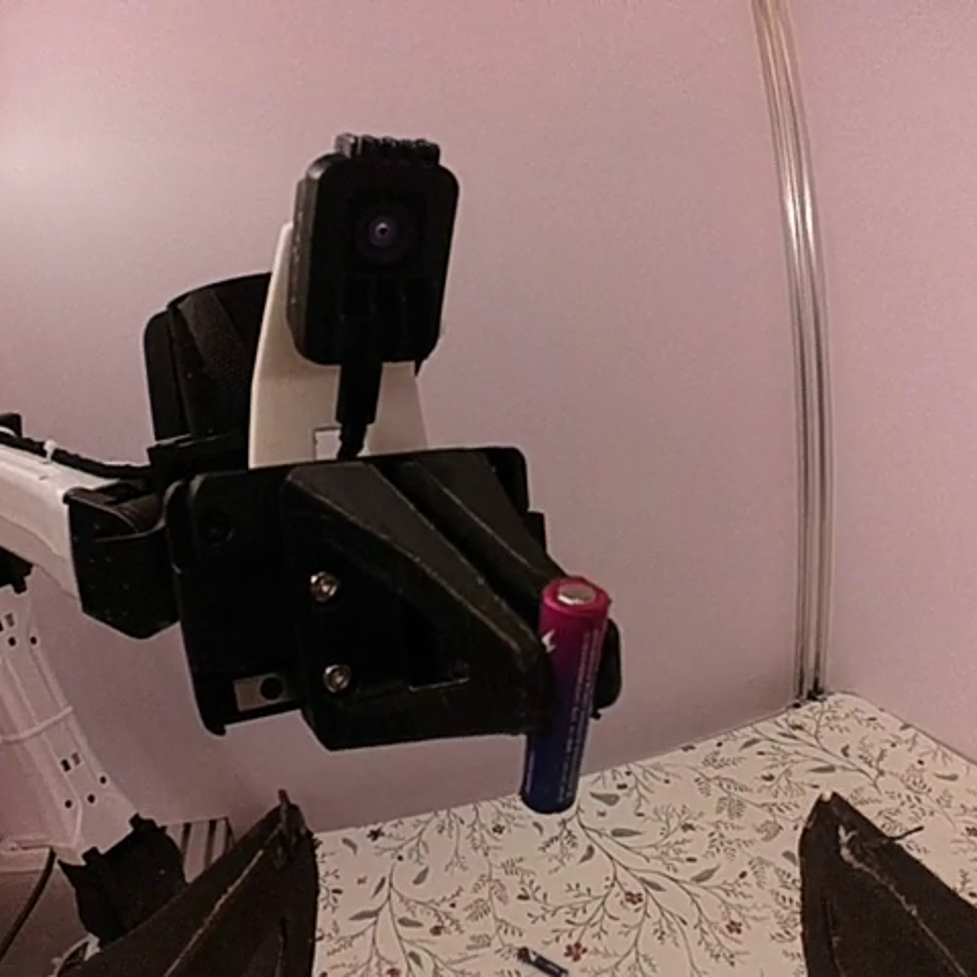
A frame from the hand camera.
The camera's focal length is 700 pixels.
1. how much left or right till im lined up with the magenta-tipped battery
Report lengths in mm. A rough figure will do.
3 mm right
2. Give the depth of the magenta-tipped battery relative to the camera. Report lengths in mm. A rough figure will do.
105 mm
